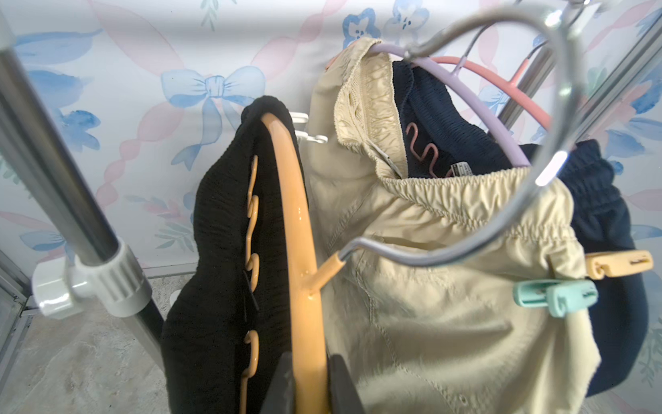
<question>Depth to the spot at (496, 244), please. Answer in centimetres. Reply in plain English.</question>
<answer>Looking through the camera, the spot at (496, 244) is about 19.6 cm away.</answer>
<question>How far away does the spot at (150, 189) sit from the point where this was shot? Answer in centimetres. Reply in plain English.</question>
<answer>The camera is separated from the spot at (150, 189) by 46.1 cm.</answer>
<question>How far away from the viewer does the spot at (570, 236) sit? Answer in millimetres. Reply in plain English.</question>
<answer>The depth of the spot at (570, 236) is 174 mm.</answer>
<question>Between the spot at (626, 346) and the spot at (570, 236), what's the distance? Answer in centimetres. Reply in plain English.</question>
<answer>Measured point to point, the spot at (626, 346) and the spot at (570, 236) are 12.1 cm apart.</answer>
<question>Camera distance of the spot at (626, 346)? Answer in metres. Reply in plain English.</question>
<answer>Looking through the camera, the spot at (626, 346) is about 0.216 m away.</answer>
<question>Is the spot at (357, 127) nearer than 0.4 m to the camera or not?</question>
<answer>yes</answer>
